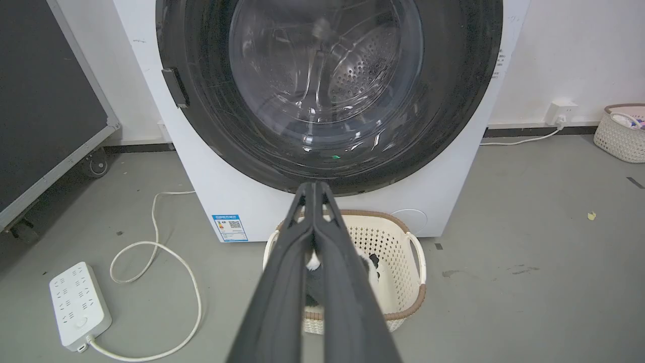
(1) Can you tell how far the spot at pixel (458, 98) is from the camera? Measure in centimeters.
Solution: I'd estimate 37.5 centimeters.
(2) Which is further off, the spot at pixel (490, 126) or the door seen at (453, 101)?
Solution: The more distant is the spot at pixel (490, 126).
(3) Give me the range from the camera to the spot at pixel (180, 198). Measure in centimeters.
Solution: It's roughly 89.4 centimeters from the lens.
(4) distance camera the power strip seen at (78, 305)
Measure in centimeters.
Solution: It's about 57.0 centimeters away.
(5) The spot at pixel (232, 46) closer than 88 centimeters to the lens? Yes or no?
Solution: yes
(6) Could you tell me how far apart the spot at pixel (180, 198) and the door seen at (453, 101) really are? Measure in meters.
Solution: About 0.906 meters.
